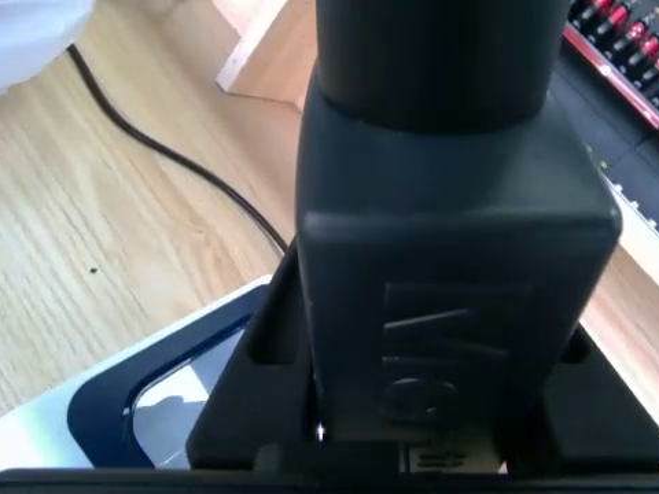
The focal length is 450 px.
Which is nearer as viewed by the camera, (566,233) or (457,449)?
(566,233)

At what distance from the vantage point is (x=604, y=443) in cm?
6.4

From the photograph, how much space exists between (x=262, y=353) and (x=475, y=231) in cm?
5.1

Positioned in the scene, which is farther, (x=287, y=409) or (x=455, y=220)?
(x=287, y=409)

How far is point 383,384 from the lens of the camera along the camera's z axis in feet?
0.223

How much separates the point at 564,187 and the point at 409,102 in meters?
0.021

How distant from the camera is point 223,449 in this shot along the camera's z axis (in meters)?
0.067

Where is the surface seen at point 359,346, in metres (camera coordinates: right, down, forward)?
(0.004, 0.014, 0.062)

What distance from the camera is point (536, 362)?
62mm

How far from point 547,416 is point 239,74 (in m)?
0.403

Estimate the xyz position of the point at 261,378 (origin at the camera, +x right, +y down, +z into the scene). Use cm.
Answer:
(-1.1, 2.3, 7.8)

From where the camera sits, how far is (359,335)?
0.060 m

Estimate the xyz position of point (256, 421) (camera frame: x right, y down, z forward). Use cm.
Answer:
(-1.1, 2.7, 7.1)

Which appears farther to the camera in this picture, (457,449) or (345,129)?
(457,449)

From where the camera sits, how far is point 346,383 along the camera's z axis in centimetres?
6.8

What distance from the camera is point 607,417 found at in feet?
0.221

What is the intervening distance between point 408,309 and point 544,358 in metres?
0.023

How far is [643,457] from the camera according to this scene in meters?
0.061

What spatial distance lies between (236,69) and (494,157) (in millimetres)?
390

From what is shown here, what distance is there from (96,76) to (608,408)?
1.068 ft

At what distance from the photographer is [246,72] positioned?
1.352ft
